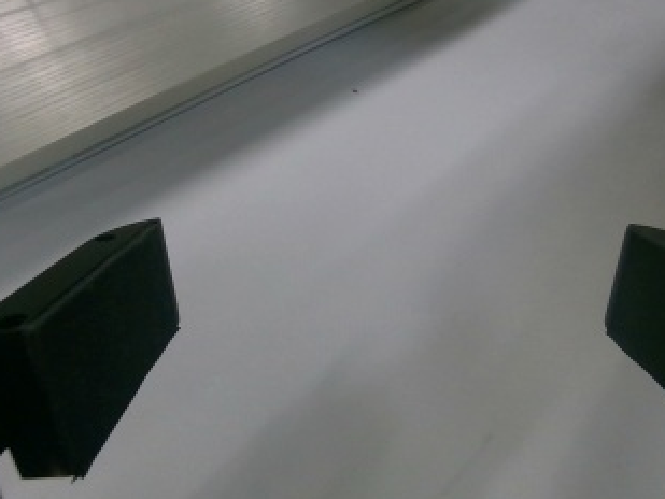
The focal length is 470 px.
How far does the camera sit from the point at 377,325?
0.160m

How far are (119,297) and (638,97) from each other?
269 millimetres

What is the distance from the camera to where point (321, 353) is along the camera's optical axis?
154 millimetres

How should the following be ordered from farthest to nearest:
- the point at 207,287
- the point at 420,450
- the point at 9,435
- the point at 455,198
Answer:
1. the point at 455,198
2. the point at 207,287
3. the point at 420,450
4. the point at 9,435

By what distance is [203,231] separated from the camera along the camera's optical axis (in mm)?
186

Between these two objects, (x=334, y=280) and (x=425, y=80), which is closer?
(x=334, y=280)

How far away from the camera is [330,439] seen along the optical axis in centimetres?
13.7

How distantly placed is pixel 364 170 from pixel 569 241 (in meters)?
0.090

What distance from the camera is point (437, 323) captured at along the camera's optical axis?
160mm

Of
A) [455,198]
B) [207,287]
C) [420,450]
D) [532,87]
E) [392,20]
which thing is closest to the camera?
[420,450]

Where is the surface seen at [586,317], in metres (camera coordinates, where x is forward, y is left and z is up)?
(0.160, -0.090, -0.024)

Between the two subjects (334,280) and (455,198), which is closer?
(334,280)

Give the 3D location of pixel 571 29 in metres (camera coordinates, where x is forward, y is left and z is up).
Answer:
(0.282, -0.149, 0.138)

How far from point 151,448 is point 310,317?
0.062m

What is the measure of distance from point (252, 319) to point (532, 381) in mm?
95

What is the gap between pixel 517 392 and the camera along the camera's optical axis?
14.4cm

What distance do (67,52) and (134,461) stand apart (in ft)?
0.663

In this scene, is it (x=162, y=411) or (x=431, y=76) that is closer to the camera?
(x=162, y=411)

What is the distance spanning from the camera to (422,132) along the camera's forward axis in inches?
8.75

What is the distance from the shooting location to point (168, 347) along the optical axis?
0.157 m

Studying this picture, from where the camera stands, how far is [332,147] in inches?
8.48

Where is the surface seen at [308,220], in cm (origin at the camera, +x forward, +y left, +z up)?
(18.9, 0.9, 1.2)

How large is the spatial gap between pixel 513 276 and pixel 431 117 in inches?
3.81
